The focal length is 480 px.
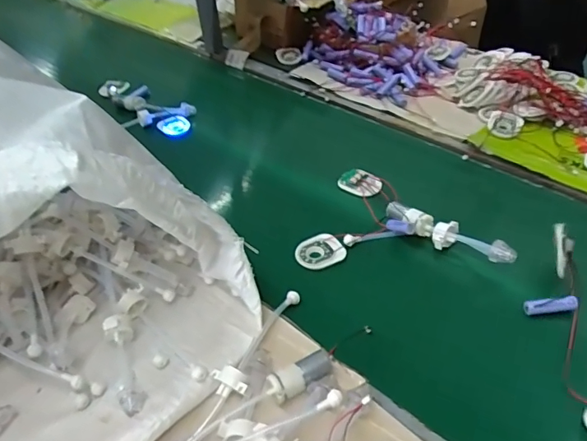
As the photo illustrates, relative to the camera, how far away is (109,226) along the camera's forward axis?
1.754ft

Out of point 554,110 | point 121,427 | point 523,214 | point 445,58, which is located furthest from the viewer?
point 445,58

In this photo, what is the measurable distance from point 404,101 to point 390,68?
11.7 cm

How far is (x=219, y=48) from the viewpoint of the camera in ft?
3.48

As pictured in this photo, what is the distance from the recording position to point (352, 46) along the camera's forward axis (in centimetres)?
94.1

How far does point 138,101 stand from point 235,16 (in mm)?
365

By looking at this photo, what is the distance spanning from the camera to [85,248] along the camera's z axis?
20.82 inches

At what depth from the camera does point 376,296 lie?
598 millimetres

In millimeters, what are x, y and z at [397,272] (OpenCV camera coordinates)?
(130, 65, 604)

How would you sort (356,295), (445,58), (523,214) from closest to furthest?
1. (356,295)
2. (523,214)
3. (445,58)

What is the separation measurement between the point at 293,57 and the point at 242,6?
0.20m

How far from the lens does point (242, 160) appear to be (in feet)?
4.06

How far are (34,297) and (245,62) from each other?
68.7cm

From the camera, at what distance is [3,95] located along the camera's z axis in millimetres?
455

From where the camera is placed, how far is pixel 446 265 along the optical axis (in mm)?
596

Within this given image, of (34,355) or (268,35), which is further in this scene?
(268,35)

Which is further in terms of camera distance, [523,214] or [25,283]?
[523,214]

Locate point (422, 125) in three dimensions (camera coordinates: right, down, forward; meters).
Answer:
(0.214, -0.157, 0.798)

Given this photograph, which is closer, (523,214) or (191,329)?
(191,329)

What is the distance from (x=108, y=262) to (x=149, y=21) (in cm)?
89.1

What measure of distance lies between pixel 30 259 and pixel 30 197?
0.18 metres

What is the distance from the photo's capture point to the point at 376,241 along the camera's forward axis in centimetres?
60.2

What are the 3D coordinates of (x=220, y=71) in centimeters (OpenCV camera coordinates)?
(-16.6, -33.9, 110.2)
